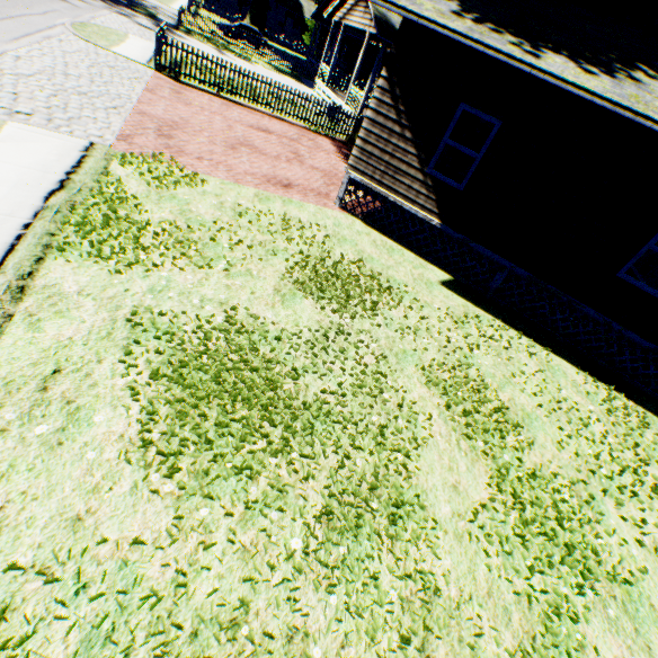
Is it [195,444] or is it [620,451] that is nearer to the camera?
[195,444]

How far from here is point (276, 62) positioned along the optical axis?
33.2 metres

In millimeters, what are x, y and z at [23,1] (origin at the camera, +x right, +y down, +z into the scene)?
(-13102, -14007, 15889)

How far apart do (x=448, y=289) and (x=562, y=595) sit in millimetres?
6651

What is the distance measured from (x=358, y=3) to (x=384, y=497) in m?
26.0

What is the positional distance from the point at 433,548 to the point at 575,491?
294 cm

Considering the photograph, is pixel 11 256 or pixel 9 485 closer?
pixel 9 485

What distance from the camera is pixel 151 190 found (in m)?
7.46

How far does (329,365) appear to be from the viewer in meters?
5.41

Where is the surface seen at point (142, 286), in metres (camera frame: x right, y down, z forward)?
(-2.68, -0.60, 5.23)

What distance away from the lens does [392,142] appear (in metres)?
9.32

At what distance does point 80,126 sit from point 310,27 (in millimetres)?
59008

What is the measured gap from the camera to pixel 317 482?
3.90 m

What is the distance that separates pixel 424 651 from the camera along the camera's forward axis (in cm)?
306

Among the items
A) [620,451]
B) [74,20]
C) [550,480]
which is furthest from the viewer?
[74,20]

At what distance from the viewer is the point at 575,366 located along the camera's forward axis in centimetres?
845

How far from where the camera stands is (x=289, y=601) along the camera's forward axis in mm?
2993

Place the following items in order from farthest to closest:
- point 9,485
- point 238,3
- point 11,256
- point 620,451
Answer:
point 238,3 → point 620,451 → point 11,256 → point 9,485

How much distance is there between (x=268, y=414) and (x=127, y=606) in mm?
2139

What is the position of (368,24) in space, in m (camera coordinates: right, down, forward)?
(2.07, -15.77, 19.01)

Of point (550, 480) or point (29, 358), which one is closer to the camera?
point (29, 358)

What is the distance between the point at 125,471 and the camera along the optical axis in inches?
130

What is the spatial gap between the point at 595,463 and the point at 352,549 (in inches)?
188
